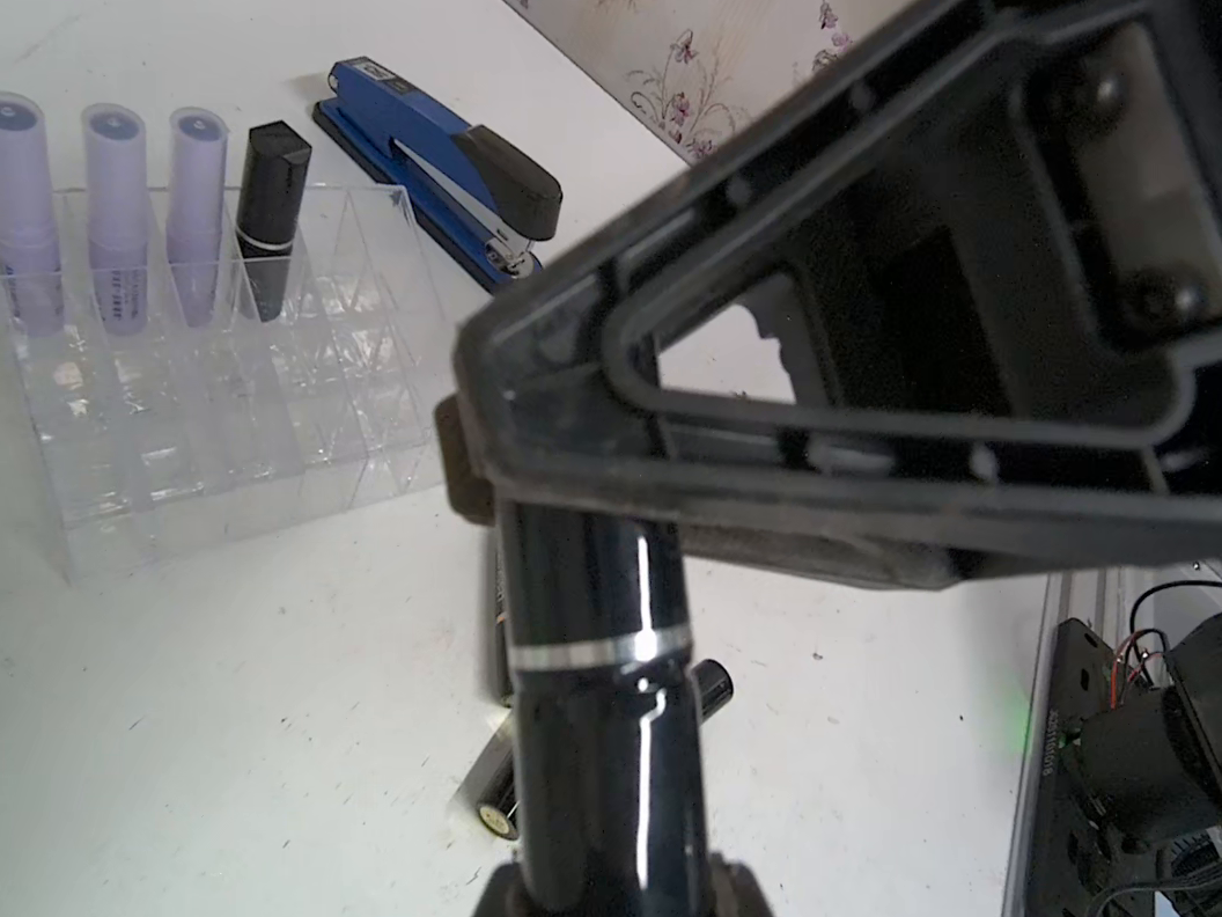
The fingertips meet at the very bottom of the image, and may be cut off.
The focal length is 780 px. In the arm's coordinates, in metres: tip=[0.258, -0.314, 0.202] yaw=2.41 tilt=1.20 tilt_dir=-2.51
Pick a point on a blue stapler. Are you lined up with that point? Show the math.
Blue stapler: at (433, 170)
Going straight down, the gripper lands at: (630, 899)
Gap right in the picture ≈ -0.031 m
Gap up in the picture ≈ 0.361 m
Picture right, in the arm's axes = (cos(yaw), sin(yaw)) = (cos(2.41), sin(2.41)) = (-0.744, 0.668)
Picture up, in the arm's axes = (-sin(yaw), cos(yaw)) = (-0.668, -0.744)
Move = gap right · picture right + gap up · picture up = -0.031 · (-0.744, 0.668) + 0.361 · (-0.668, -0.744) = (-0.218, -0.289) m
New position = tip + move = (0.258, -0.314) + (-0.218, -0.289) = (0.040, -0.603) m
Distance to move = √((-0.218)² + (-0.289)²) = 0.362 m
Lined up (within 0.02 m)? 0.362 ≥ 0.02, so no
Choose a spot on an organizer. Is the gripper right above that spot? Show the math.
Organizer: at (207, 496)
Going straight down, the gripper lands at: (630, 899)
Gap right in the picture ≈ -0.079 m
Gap up in the picture ≈ 0.156 m
Picture right, in the arm's axes = (cos(yaw), sin(yaw)) = (cos(2.41), sin(2.41)) = (-0.744, 0.668)
Picture up, in the arm's axes = (-sin(yaw), cos(yaw)) = (-0.668, -0.744)
Move = gap right · picture right + gap up · picture up = -0.079 · (-0.744, 0.668) + 0.156 · (-0.668, -0.744) = (-0.045, -0.169) m
New position = tip + move = (0.258, -0.314) + (-0.045, -0.169) = (0.213, -0.483) m
Distance to move = √((-0.045)² + (-0.169)²) = 0.175 m
Lined up (within 0.02 m)? 0.175 ≥ 0.02, so no
